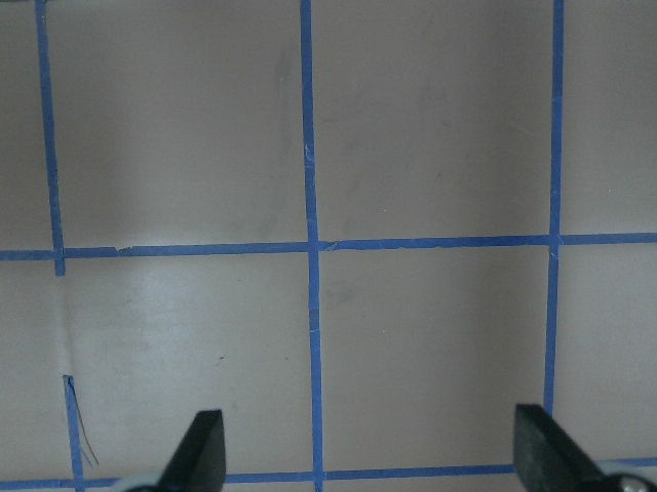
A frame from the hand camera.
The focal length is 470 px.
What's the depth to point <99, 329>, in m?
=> 0.467 m.
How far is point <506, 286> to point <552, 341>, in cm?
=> 7.6 cm.
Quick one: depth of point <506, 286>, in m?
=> 0.474 m.
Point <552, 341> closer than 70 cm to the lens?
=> Yes.
